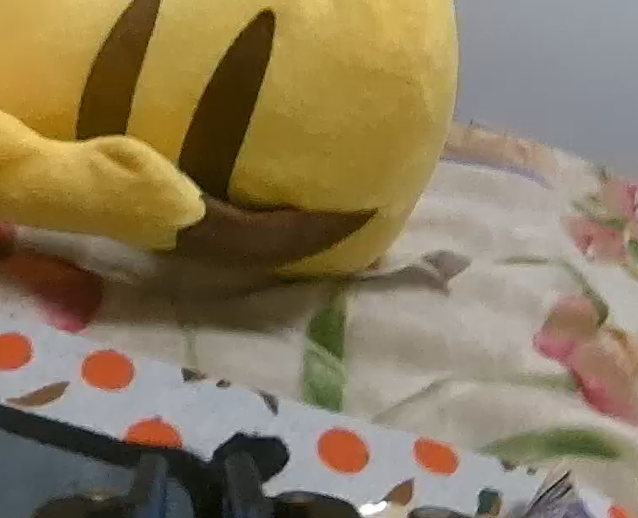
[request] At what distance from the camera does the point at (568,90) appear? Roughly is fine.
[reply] 133 cm
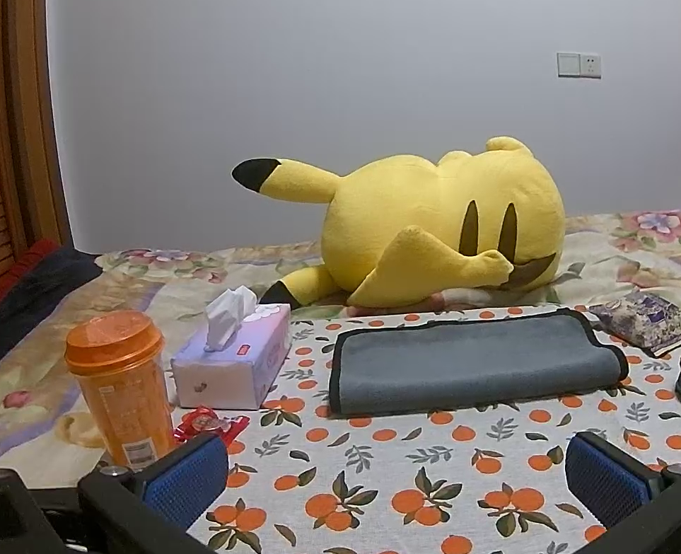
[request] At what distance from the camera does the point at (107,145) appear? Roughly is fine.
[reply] 186 cm
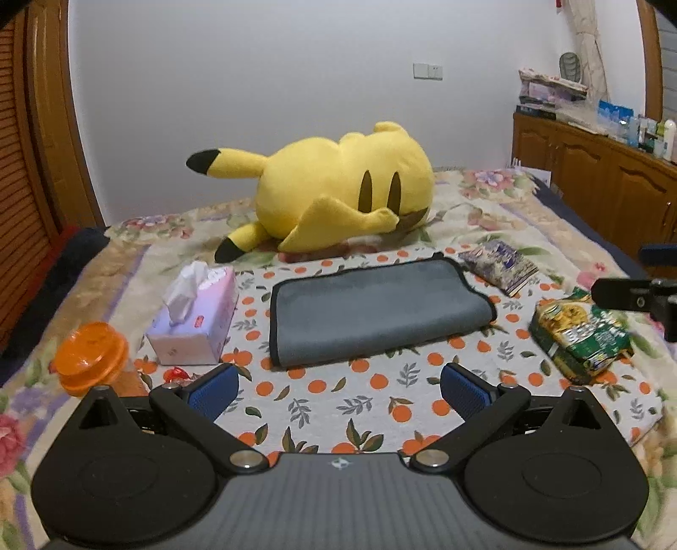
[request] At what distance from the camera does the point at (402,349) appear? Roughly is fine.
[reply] 39 cm
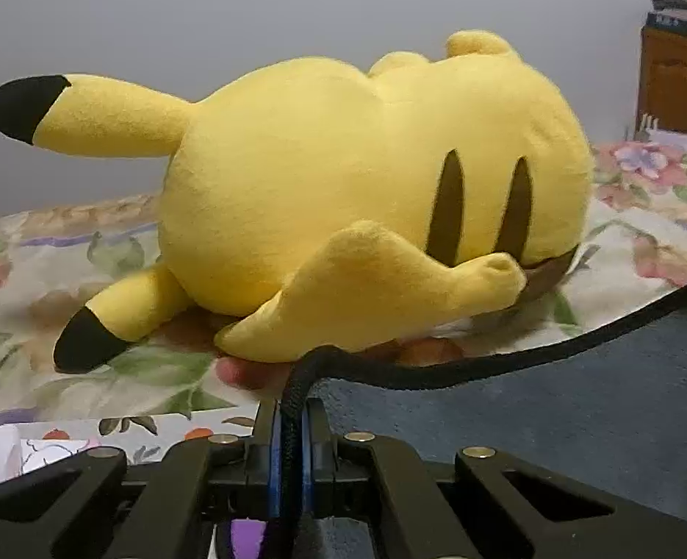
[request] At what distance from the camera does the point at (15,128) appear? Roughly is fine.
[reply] 35 cm
